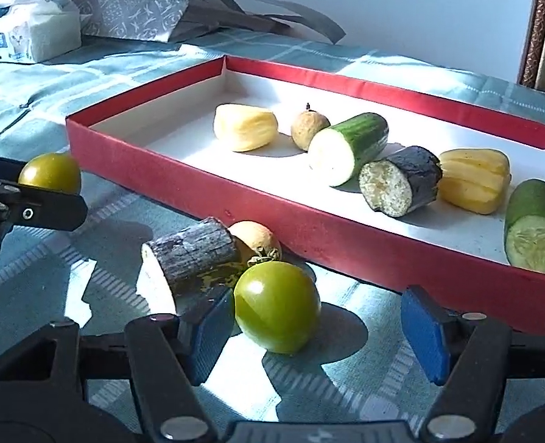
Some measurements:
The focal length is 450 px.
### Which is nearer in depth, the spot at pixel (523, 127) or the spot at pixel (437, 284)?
spot at pixel (437, 284)

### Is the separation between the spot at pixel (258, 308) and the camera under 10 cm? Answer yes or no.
no

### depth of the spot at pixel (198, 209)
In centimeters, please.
23.8

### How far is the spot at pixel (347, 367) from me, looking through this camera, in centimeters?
17.0

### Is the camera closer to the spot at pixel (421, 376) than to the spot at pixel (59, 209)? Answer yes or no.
yes

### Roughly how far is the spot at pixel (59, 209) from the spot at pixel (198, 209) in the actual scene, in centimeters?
7.4

